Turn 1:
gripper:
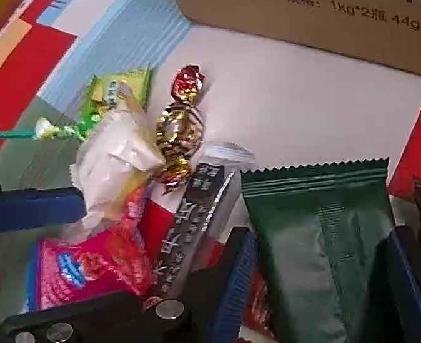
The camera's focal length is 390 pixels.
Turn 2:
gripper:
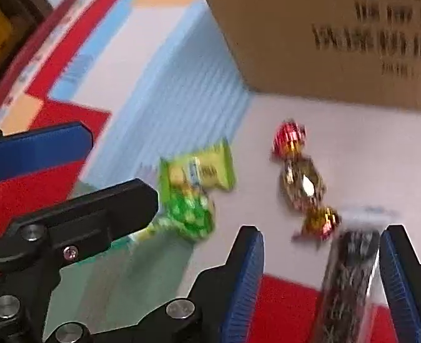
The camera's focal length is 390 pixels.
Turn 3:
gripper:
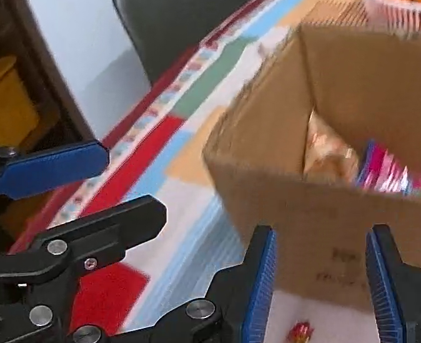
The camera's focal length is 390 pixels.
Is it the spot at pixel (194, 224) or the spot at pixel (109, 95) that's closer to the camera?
spot at pixel (194, 224)
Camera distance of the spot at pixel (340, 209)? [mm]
164
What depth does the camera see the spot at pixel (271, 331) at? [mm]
269
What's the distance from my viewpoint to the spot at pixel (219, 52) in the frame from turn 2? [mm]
260
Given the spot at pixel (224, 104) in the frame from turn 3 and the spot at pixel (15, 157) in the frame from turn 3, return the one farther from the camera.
spot at pixel (224, 104) in the frame from turn 3
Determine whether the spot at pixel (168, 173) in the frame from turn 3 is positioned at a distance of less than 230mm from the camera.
No
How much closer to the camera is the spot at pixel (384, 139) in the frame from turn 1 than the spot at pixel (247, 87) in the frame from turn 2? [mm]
90
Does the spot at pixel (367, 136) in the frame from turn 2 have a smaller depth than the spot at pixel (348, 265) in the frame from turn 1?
No
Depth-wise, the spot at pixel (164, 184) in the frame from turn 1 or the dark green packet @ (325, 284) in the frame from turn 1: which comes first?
dark green packet @ (325, 284) in the frame from turn 1
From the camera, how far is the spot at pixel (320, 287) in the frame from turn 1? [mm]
113
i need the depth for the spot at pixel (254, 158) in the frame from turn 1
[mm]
164
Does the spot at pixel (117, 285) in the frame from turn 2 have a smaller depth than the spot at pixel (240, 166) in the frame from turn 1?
No
